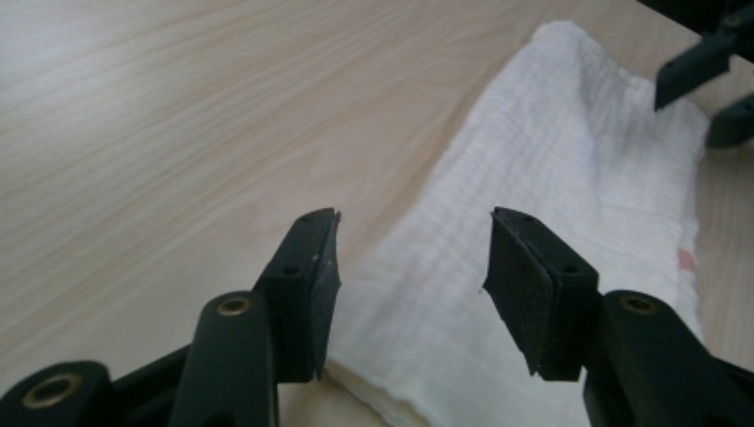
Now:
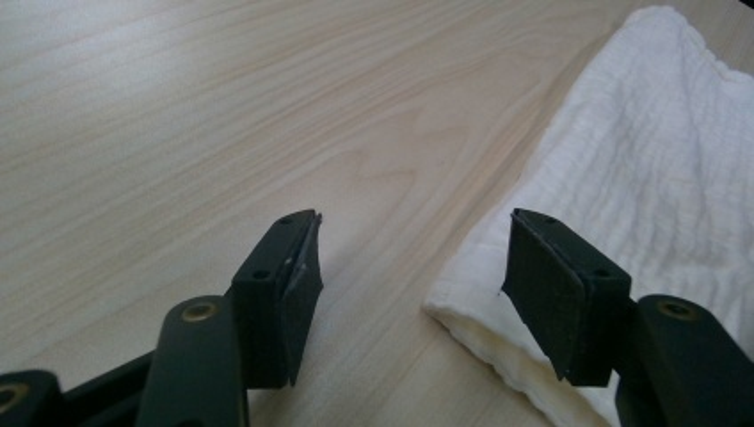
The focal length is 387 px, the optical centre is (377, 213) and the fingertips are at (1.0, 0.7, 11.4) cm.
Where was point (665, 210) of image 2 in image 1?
[562, 222]
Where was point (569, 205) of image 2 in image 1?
[454, 232]
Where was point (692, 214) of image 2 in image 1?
[589, 223]
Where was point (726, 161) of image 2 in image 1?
[626, 166]
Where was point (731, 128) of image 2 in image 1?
[633, 134]
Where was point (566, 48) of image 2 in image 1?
[473, 70]
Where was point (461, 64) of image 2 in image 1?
[363, 99]
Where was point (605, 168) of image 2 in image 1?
[495, 189]
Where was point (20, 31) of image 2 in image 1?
out of view
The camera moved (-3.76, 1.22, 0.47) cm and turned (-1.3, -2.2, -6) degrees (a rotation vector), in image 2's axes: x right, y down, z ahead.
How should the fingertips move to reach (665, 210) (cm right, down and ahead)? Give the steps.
Same point in image 1: (562, 222)
Lens distortion: small
Without the rotation = (562, 222) rotated by (1.3, 2.2, 6) degrees = (579, 234)
Disparity in x = 579 - 665 = -86 px
Pixels from centre = 579 - 377 = 202 px
Depth = (focal length × move right - pixels from centre × move ahead) / disparity = (387 × (-3.76) - 202 × 0.47) / (-86) = (-1455.12 - 94.94) / (-86) = -1550.06 / (-86) = 18.0 cm
Right of the camera ≈ 13.6 cm
Down from the camera ≈ -0.1 cm
Offset = (right, down, depth) - fingertips = (13.6, -0.1, 18.0) - (1.0, 0.7, 11.4) = (12.6, -0.8, 6.6) cm
Would the fingertips close on that exact spot? no
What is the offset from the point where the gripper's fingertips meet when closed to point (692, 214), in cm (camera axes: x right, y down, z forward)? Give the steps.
Same point in image 1: (589, 223)
Lens distortion: small
Without the rotation = (589, 223) rotated by (1.3, 2.2, 6) degrees = (607, 238)
Disparity in x = 607 - 692 = -85 px
Pixels from centre = 607 - 377 = 230 px
Depth = (focal length × move right - pixels from centre × move ahead) / disparity = (387 × (-3.76) - 230 × 0.47) / (-85) = (-1455.12 - 108.1) / (-85) = -1563.22 / (-85) = 18.4 cm
Right of the camera = (x - centre x) × depth / focal length = (692 - 377) × 18.4 / 387 = 15.0 cm
Down from the camera = (y - centre y) × depth / focal length = (214 - 213) × 18.4 / 387 = 0.0 cm
Offset = (right, down, depth) - fingertips = (15.0, 0.0, 18.4) - (1.0, 0.7, 11.4) = (14.0, -0.7, 7.0) cm
Would the fingertips close on that exact spot? no
